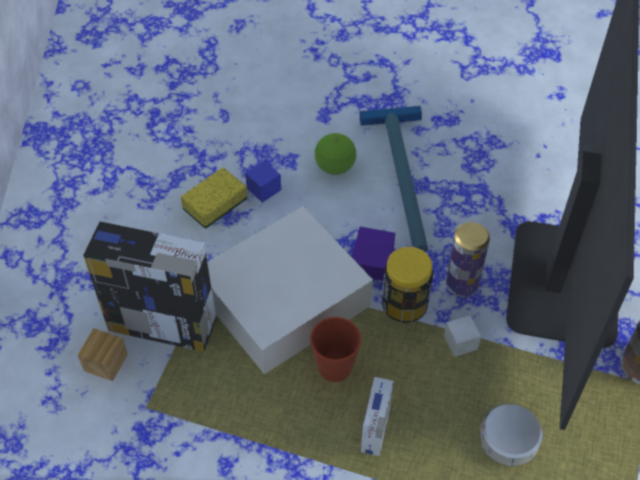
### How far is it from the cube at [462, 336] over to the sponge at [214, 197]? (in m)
0.47 m or so.

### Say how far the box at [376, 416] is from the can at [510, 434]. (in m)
~0.20 m

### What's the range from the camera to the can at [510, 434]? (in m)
The can at [510, 434] sits about 1.38 m away.

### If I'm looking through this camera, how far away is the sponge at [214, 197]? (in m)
Maybe 1.64 m.

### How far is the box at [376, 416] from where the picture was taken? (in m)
Estimated at 1.34 m.

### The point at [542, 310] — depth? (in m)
I'd say 1.53 m.

